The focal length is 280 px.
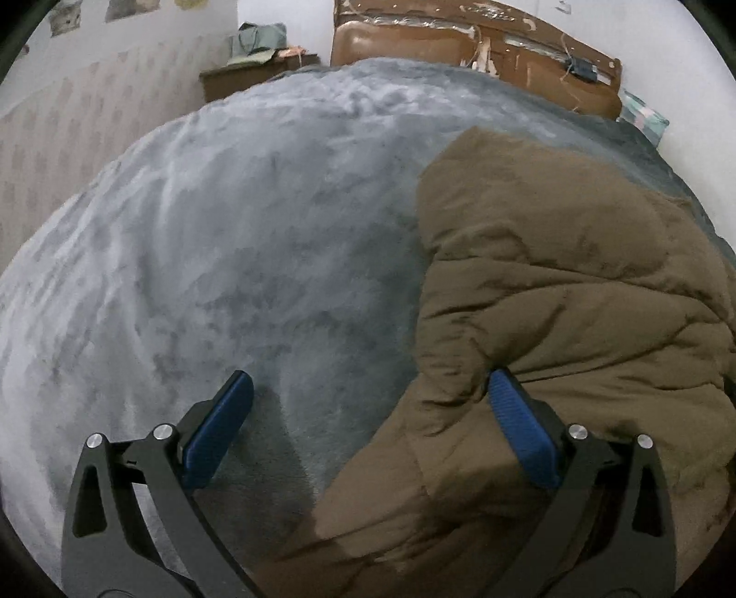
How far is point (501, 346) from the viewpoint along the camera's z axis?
0.338 ft

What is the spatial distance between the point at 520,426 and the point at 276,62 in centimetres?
162.4

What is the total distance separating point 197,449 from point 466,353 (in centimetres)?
10.2

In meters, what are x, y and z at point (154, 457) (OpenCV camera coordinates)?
(-0.056, 0.042, 0.050)

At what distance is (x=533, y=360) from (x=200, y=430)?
4.92 inches

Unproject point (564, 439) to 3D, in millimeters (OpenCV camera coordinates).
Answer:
(58, 41, 61)

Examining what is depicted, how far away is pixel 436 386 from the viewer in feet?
0.352

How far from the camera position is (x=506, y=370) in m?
0.103

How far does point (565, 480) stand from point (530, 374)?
0.210 ft

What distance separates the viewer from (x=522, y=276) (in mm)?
105

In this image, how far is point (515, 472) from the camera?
7.3 centimetres

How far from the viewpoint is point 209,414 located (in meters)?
0.075

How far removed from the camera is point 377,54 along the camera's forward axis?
91.3cm

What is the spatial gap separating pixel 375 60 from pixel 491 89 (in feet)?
1.413

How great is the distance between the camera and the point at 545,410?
0.247ft

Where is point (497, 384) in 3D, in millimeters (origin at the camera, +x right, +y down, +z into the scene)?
(51, 34, 101)

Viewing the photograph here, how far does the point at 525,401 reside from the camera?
82 millimetres
